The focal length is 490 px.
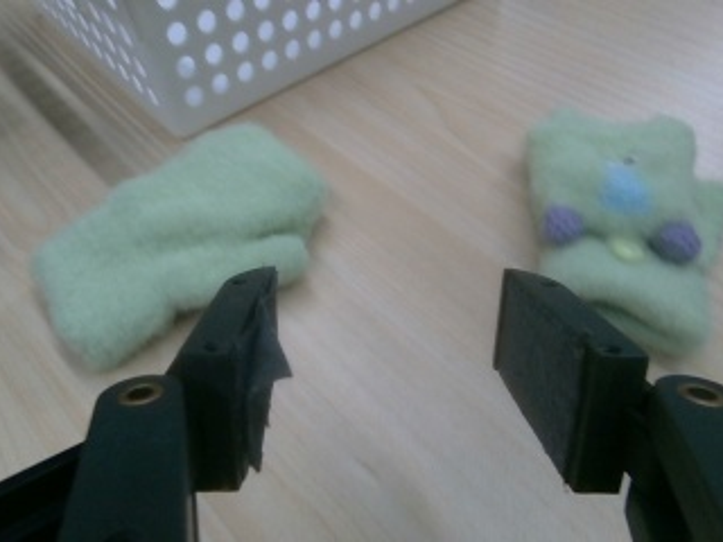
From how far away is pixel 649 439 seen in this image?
0.069 m

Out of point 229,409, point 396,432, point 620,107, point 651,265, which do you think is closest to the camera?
point 229,409

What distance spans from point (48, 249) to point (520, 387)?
178 millimetres

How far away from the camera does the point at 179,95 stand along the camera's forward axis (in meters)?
0.226

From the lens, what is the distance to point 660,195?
0.636ft

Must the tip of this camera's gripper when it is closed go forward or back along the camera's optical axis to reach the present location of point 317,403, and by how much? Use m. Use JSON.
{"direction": "forward", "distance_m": 0.055}

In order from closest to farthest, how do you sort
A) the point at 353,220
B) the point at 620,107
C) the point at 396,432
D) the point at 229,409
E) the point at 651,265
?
the point at 229,409 → the point at 396,432 → the point at 651,265 → the point at 353,220 → the point at 620,107

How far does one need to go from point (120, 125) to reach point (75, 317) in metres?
0.132

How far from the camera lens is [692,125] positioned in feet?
0.847

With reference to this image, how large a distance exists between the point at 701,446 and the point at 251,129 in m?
0.205

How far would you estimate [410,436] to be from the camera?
0.531 feet

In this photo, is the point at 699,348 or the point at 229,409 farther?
the point at 699,348

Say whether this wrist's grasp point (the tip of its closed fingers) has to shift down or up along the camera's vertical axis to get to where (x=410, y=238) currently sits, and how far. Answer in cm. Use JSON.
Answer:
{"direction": "up", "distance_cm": 2.0}

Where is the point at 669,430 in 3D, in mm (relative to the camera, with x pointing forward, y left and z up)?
(64, -39, -20)

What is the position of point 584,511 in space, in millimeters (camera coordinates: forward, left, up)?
(150, -67, -72)

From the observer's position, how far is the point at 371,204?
22.2 cm

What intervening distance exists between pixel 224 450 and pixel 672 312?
6.42 inches

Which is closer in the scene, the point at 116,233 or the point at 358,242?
the point at 116,233

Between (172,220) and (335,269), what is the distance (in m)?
0.066

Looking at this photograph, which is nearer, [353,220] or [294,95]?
[353,220]

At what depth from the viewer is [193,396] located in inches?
2.74

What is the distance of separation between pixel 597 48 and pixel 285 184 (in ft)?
0.730

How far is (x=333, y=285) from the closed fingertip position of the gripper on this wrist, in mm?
85

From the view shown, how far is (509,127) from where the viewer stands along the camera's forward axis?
25.5cm

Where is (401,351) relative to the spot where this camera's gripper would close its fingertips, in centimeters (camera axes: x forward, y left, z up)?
(6.7, -1.0, -2.3)

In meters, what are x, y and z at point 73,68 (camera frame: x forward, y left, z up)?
(0.284, 0.172, 0.121)

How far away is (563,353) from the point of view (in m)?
0.078
